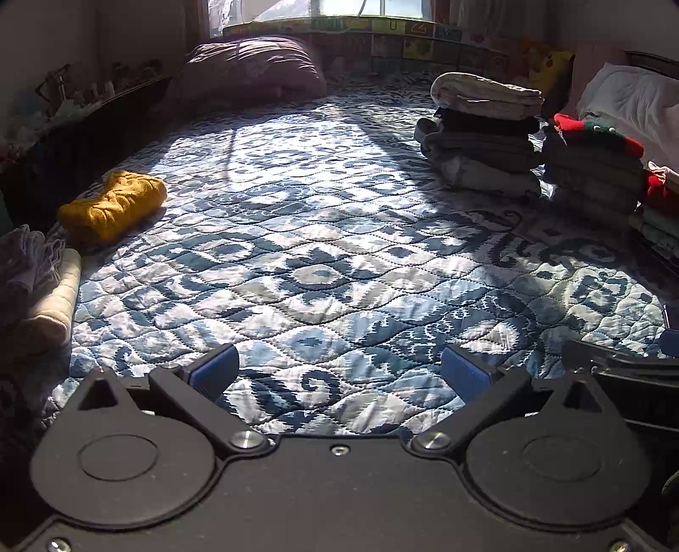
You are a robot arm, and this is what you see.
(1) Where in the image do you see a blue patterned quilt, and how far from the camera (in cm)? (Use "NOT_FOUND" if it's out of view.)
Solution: 322,254, 40.8 cm
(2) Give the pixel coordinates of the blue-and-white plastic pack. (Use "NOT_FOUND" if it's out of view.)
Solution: NOT_FOUND
